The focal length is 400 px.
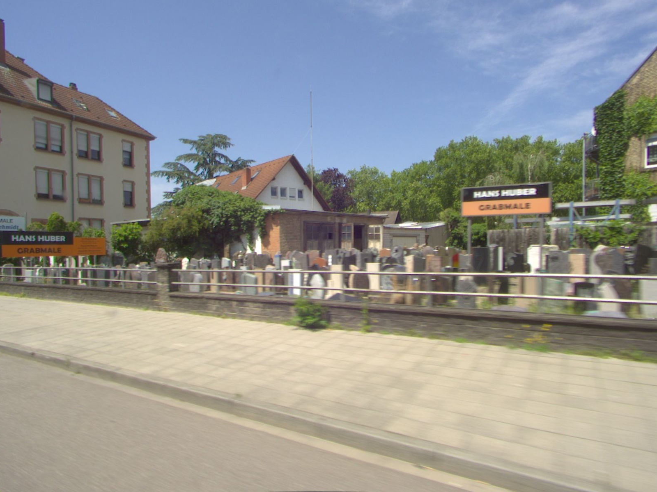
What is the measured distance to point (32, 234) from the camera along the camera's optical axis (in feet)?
52.5

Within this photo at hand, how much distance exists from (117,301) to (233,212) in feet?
42.2

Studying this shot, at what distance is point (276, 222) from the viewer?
2224 centimetres

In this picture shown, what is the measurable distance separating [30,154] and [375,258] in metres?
26.7

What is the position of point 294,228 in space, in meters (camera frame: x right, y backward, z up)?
(-1.97, -22.91, 0.95)

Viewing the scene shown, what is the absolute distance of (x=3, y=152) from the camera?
2599cm

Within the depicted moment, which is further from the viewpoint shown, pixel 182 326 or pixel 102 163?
pixel 102 163

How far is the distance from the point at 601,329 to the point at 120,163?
119ft

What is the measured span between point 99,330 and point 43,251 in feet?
39.7

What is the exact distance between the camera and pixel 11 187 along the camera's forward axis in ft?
86.4

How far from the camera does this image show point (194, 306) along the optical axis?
850 centimetres

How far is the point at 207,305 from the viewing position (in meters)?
8.29

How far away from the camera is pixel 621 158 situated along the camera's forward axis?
24.8 m

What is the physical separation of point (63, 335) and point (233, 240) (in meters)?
16.5

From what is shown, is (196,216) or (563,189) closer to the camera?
(196,216)

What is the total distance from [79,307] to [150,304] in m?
2.11

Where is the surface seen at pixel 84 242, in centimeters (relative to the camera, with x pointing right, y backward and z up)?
(-1097, -1775, 18)

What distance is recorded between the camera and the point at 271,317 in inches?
294

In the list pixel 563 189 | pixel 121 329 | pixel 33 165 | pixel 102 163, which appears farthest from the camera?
pixel 563 189

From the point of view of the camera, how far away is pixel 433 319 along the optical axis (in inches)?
234

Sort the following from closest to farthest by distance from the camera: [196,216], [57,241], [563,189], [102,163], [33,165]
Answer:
[57,241], [196,216], [33,165], [102,163], [563,189]

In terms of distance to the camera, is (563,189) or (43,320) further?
(563,189)

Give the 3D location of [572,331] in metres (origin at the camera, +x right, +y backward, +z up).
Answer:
(3.02, -5.11, -1.02)
